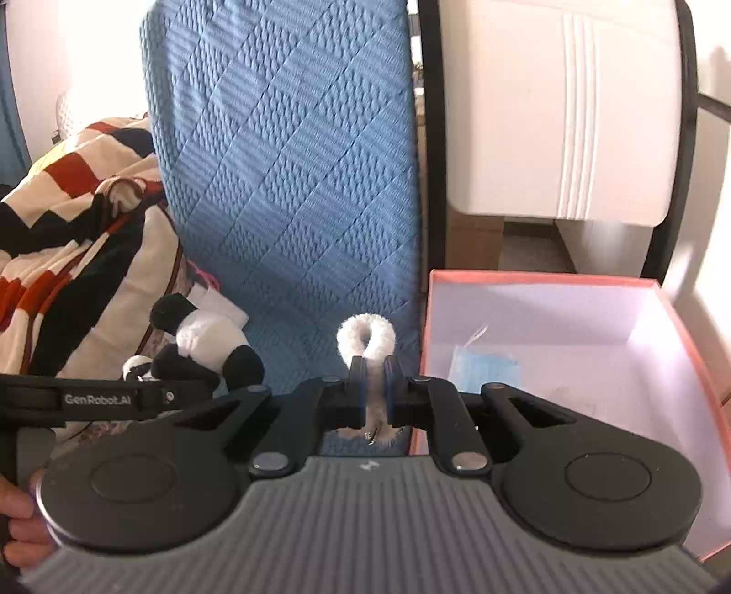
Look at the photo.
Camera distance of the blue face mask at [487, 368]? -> Roughly 38.6 centimetres.
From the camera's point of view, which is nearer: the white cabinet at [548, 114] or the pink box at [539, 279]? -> The white cabinet, by the look of it.
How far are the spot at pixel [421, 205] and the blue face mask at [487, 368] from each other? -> My estimate is 20.8 centimetres.
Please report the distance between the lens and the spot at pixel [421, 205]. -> The spot at pixel [421, 205] sits about 36.1 centimetres away.
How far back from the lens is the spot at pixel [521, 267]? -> It's 109.8 centimetres away.
